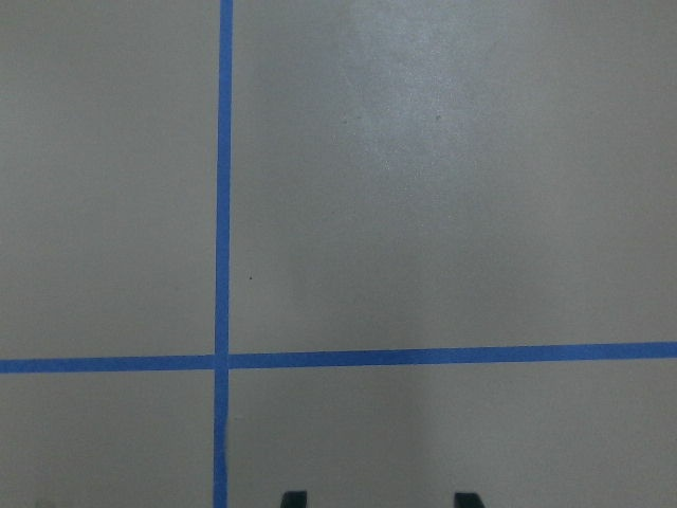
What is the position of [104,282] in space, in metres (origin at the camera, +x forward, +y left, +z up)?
(0.357, 0.172, -0.022)

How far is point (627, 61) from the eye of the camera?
336 millimetres

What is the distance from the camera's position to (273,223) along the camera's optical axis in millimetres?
349

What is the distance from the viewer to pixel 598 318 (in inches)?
12.49

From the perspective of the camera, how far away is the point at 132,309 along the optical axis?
0.352 metres

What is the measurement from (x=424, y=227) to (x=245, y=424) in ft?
0.599

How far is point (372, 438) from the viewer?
12.70 inches

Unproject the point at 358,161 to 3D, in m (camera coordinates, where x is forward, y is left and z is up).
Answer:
(0.348, -0.014, 0.065)

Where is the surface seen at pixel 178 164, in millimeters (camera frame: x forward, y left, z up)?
(362, 119, 65)

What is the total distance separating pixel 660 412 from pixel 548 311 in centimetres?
9.1

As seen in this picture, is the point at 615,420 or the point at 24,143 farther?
the point at 24,143

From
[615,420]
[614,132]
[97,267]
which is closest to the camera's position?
[615,420]

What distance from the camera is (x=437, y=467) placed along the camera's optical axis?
31.6cm

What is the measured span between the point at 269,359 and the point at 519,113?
24.4 cm

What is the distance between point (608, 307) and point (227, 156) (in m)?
0.282

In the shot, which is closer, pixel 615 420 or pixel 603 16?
pixel 615 420

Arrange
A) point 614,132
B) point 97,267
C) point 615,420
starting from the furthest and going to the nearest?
1. point 97,267
2. point 614,132
3. point 615,420

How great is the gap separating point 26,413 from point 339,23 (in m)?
0.364

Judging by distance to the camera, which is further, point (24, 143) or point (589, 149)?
point (24, 143)

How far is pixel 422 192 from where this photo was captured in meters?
0.340

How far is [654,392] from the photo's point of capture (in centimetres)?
30.8

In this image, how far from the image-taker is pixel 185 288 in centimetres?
35.0

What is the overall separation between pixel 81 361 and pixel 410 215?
0.844 feet
